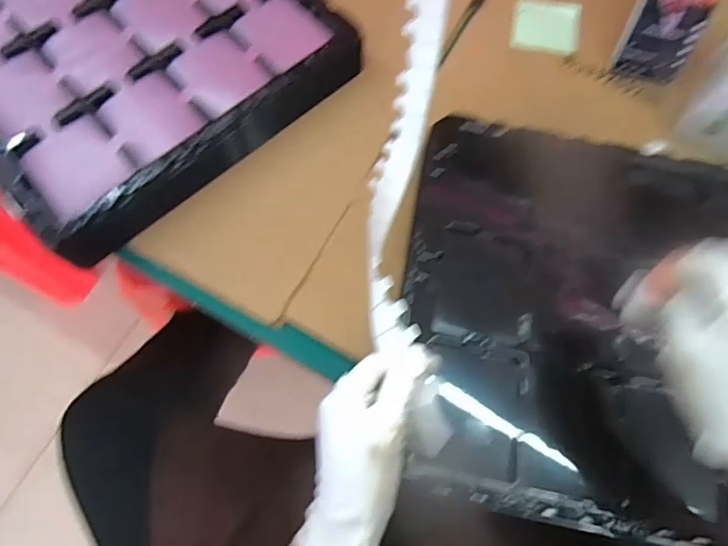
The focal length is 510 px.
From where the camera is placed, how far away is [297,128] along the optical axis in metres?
0.55

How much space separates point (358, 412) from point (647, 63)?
51.7 centimetres

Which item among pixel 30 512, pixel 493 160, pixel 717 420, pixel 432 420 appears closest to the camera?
pixel 717 420

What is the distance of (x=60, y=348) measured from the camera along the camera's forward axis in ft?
4.97

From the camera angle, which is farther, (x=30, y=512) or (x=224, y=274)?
(x=30, y=512)

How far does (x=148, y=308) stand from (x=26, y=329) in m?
0.80

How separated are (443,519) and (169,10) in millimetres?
624

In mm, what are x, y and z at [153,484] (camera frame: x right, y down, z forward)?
(-207, 204, 518)

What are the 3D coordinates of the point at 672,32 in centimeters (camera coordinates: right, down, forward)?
(34.1, -26.7, 53.9)

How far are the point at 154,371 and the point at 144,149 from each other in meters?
0.24

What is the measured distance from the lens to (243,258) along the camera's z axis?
518mm

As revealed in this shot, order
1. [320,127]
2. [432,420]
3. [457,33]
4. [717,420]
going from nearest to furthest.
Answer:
[717,420] → [432,420] → [320,127] → [457,33]

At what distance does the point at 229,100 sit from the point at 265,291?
200 mm

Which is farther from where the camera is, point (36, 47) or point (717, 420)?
point (36, 47)

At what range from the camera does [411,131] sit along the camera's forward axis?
0.43 metres

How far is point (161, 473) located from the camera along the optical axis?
0.53m

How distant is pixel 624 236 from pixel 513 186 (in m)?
0.12

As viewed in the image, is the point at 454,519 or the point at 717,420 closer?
the point at 717,420

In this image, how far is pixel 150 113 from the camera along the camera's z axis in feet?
1.61

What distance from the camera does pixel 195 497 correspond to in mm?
550

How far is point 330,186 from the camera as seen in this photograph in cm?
55.7

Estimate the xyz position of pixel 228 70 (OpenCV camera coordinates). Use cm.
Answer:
(-14.2, -21.3, 51.0)

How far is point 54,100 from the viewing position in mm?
486
